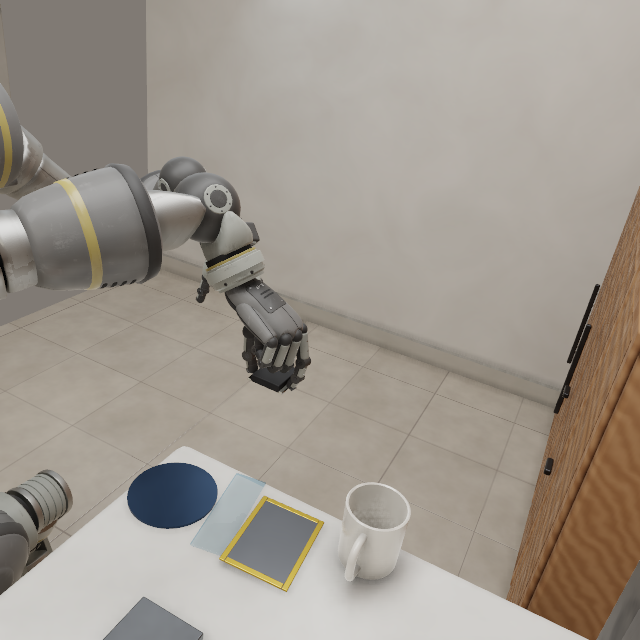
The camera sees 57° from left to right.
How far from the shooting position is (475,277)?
2.572 metres

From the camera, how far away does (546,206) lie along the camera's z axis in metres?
2.332

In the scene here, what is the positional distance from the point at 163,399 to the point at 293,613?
1693 mm

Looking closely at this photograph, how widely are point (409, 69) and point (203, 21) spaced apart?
103.7 centimetres

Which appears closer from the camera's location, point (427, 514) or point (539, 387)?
point (427, 514)

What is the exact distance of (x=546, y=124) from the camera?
2.225m

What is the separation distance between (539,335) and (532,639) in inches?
77.16

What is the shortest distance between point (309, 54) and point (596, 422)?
2.107 meters

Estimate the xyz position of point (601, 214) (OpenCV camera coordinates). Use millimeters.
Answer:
(1083, -406, 2251)

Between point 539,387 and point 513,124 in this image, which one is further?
point 539,387

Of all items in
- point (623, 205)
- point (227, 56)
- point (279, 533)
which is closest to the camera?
point (279, 533)

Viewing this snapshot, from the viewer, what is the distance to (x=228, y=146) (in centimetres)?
290.8

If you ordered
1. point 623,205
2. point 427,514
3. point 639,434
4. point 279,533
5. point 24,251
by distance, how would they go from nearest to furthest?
point 24,251 → point 279,533 → point 639,434 → point 427,514 → point 623,205

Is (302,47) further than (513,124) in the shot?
Yes

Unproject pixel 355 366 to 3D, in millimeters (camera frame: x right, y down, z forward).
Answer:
(164, 215, 2707)

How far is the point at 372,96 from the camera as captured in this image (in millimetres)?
2490

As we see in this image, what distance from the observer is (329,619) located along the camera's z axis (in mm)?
720

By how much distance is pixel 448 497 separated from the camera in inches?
79.56

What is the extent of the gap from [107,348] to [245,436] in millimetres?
836

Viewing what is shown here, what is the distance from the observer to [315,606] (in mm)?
733

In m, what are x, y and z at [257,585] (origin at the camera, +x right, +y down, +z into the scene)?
(-0.080, 0.340, 0.749)

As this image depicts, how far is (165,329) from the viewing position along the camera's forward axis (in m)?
2.790

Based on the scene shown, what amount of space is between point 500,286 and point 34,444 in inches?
75.75
